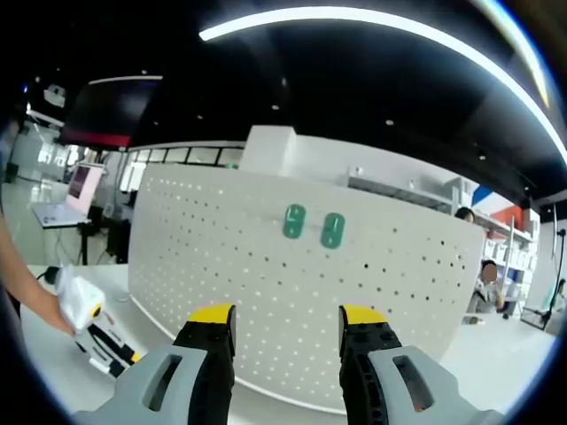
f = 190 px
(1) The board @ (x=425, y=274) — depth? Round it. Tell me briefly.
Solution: The depth of the board @ (x=425, y=274) is 19cm.
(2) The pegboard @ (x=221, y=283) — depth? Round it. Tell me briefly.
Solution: The depth of the pegboard @ (x=221, y=283) is 27cm.
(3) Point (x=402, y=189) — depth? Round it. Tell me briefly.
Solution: The depth of point (x=402, y=189) is 195cm.
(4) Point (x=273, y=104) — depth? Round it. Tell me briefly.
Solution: The depth of point (x=273, y=104) is 226cm.
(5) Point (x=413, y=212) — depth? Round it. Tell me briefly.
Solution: The depth of point (x=413, y=212) is 20cm.
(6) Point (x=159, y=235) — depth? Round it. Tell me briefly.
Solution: The depth of point (x=159, y=235) is 32cm.
